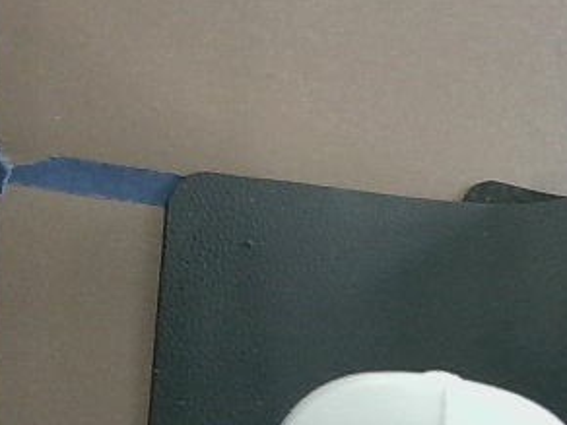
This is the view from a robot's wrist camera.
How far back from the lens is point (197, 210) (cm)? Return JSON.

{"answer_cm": 25.5}

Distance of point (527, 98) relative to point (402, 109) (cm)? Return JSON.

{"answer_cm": 4.4}

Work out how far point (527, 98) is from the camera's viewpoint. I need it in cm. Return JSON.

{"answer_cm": 29.3}

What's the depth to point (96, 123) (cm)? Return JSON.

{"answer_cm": 25.7}

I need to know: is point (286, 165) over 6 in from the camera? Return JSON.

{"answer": true}

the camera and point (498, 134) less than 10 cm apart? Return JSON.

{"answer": false}

